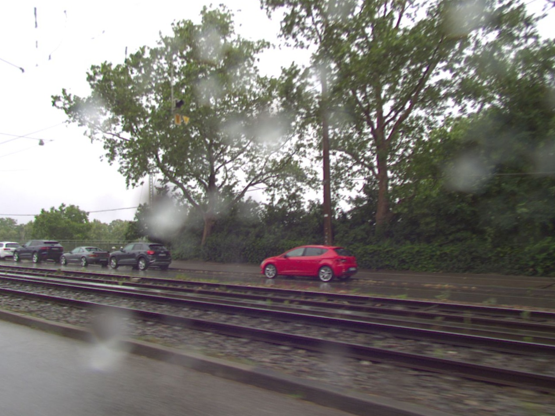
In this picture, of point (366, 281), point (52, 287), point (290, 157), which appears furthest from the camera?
point (290, 157)

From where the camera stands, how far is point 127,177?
31.9 meters

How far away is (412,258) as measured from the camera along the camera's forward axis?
21551 millimetres

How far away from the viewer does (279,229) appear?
27611 millimetres

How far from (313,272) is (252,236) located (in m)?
10.2

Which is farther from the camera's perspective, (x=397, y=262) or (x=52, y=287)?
(x=397, y=262)

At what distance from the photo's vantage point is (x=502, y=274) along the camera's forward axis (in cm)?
1956

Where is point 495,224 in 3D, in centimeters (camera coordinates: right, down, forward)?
(919, 71, 1965)

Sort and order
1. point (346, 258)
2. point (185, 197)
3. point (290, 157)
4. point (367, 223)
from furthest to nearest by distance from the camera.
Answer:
point (185, 197) > point (290, 157) > point (367, 223) > point (346, 258)

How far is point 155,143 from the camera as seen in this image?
79.6ft

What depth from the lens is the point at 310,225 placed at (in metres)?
29.0

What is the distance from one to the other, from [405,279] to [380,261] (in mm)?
4329

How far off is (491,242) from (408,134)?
33.6 feet

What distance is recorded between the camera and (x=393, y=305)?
31.7ft

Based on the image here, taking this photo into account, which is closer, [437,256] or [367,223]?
[437,256]

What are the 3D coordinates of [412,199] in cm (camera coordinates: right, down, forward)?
(699, -41, 2374)

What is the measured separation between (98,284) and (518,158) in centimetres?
1762

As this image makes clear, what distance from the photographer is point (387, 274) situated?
20.1m

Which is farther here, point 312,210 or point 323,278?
point 312,210

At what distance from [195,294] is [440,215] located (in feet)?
50.4

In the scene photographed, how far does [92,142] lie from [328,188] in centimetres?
1642

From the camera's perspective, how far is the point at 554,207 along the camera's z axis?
61.1 feet

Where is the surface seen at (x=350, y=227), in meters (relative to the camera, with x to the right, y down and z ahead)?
(4.04, 1.07, 24.92)
